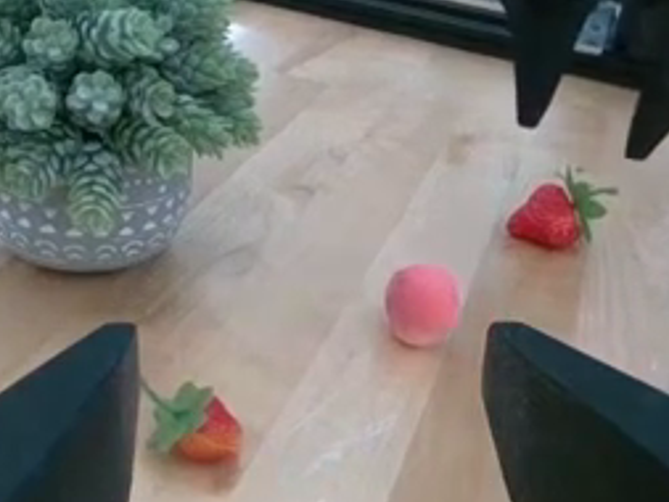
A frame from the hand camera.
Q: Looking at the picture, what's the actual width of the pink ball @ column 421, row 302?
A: 0.028 metres
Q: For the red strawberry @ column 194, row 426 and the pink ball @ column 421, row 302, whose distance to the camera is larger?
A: the pink ball
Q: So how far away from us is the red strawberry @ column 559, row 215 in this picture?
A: 0.429 metres
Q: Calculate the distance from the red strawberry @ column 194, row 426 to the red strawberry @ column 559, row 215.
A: 0.242 metres
